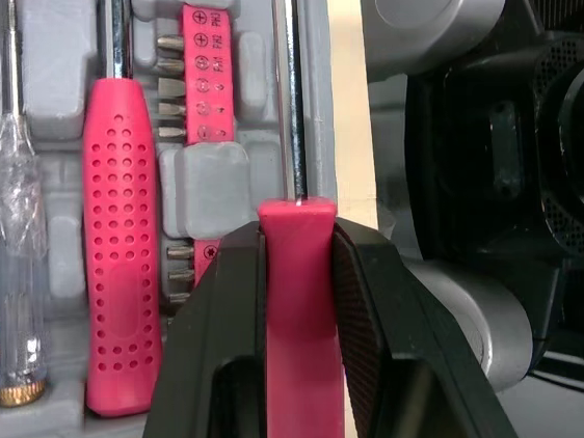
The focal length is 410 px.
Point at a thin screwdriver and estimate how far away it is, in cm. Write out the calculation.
Location: (117, 145)
Edge pixels: (83, 183), (155, 182)
Apparent size = sqrt((155 - 83)**2 + (183 - 182)**2) = 72 px
Physical size ~ 2.1 cm
Distance from the camera = focal length * physical size / apparent size = 410 * 2.1 / 72 = 12.0 cm
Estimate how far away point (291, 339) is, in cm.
9.0
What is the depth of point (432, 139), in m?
0.301
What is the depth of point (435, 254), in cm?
31.1
